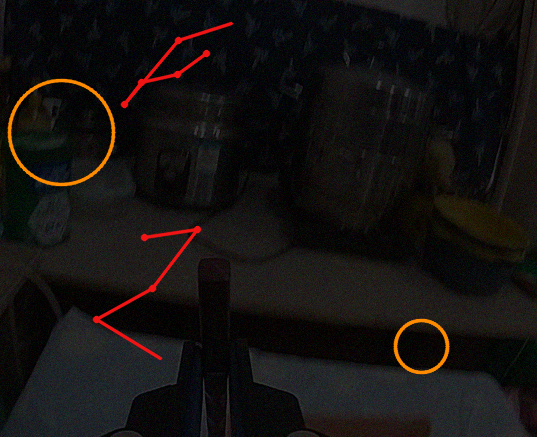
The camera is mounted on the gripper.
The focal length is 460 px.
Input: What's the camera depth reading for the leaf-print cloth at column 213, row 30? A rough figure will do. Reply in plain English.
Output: I'd estimate 109 cm.
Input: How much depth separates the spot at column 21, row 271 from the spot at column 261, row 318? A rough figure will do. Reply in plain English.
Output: It's 19 cm farther away.
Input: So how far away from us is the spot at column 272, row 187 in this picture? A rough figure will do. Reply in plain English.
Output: 125 cm, roughly.
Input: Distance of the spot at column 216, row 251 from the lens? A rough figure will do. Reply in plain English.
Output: Maybe 84 cm.
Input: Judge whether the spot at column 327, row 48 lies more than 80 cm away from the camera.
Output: yes
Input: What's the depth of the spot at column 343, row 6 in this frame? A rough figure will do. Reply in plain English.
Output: Somewhere near 109 cm.
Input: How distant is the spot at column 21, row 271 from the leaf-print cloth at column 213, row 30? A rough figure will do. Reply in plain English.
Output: It comes to 78 cm.
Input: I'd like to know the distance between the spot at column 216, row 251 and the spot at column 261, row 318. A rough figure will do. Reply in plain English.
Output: 15 cm or so.
